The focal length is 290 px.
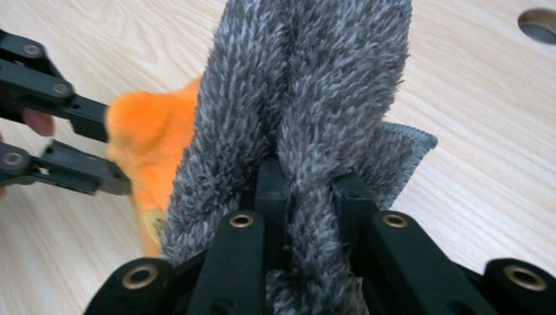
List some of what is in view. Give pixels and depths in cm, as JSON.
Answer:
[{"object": "grey fuzzy cloth", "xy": [308, 79], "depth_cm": 8.4}]

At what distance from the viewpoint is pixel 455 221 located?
0.195 metres

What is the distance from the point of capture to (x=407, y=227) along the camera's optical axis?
69 millimetres

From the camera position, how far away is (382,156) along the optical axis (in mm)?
114

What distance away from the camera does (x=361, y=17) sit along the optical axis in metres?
0.079

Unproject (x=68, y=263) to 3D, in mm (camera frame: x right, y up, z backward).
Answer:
(-146, -73, -198)

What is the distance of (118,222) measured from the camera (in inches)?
8.21

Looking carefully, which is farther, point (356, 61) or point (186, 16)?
point (186, 16)

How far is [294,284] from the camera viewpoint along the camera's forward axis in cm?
8.2

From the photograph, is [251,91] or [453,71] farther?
[453,71]

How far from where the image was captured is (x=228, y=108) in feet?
0.281

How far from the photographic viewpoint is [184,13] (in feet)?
1.010

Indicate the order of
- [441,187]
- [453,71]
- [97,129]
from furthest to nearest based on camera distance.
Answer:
[453,71] → [441,187] → [97,129]

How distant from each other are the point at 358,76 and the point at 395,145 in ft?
0.140

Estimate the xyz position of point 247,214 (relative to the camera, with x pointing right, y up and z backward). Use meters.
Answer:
(-0.008, -0.015, -0.075)

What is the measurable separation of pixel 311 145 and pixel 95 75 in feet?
0.911

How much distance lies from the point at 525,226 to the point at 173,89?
293 millimetres

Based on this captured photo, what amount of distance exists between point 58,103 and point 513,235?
0.906ft
